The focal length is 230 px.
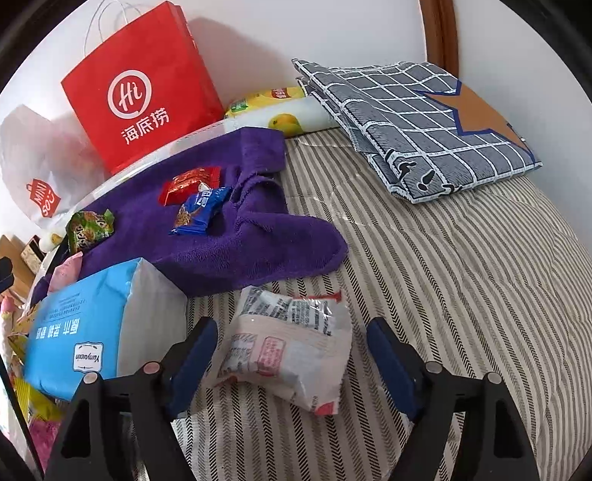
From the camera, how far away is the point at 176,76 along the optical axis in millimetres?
238

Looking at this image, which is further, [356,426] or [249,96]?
[249,96]

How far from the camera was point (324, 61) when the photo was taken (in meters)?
0.349

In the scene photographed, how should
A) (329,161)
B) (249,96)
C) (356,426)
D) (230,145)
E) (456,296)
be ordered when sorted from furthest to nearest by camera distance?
(249,96) > (230,145) > (329,161) > (456,296) > (356,426)

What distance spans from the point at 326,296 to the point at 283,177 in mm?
141

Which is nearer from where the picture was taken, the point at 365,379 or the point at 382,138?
the point at 365,379

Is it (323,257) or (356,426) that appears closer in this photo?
(356,426)

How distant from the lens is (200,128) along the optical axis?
30.5 cm

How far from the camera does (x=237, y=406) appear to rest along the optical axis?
9.7 centimetres

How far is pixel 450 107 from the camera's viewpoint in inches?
9.10

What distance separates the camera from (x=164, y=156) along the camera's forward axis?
0.272 meters

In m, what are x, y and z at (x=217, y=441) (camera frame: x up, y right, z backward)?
(-0.103, -0.041, -0.083)

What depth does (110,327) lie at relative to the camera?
0.077 m

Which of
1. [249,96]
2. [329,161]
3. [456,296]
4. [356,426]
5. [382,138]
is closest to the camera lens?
[356,426]

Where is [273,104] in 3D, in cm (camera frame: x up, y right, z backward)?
(19.4, -3.0, -29.2)

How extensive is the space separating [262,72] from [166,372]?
461 millimetres

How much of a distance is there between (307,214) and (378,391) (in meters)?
0.136

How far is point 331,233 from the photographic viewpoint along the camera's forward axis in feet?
0.496

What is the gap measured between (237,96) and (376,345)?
1.487 ft

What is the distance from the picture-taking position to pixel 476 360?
85 mm

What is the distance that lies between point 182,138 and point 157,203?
4.11 inches

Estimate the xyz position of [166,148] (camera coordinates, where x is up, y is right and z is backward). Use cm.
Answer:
(13.3, -18.0, -27.6)

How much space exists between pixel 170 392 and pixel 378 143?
0.206 meters
